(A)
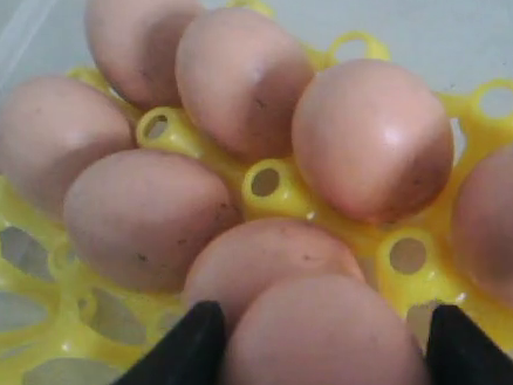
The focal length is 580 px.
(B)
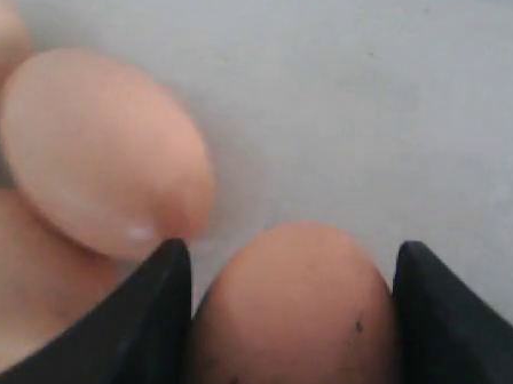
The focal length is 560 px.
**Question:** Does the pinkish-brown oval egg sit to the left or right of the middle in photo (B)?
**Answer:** Left

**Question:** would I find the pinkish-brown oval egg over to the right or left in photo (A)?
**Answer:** Right

